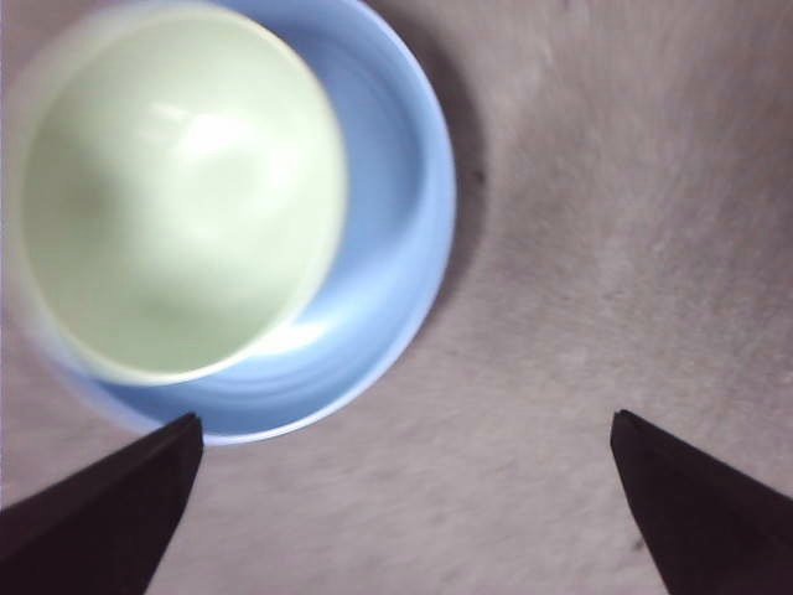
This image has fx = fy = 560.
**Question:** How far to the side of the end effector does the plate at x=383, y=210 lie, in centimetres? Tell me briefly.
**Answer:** 1.1 cm left, roughly.

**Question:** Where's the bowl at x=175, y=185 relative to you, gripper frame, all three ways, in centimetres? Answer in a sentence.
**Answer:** Head 10.8 cm left, 2.6 cm up and 15.8 cm forward.

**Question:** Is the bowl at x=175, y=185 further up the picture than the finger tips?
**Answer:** Yes.

